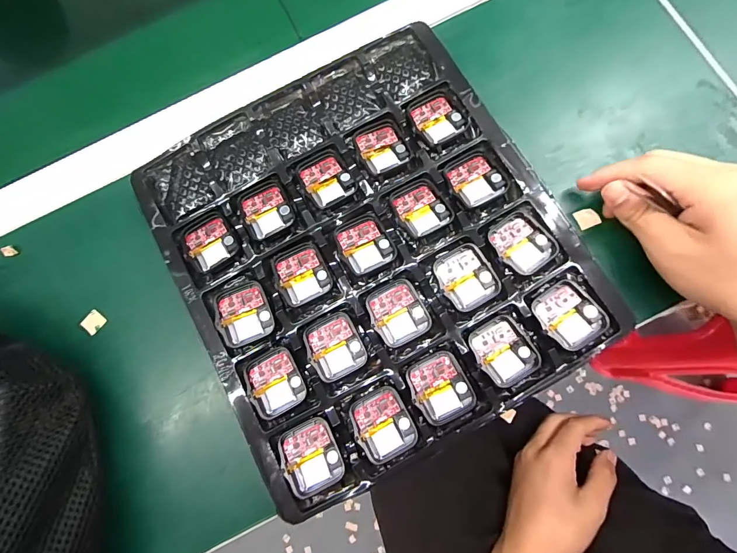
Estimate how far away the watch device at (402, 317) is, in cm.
25.8
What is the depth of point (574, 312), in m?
0.243
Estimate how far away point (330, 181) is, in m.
0.275
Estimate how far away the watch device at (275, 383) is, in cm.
25.4
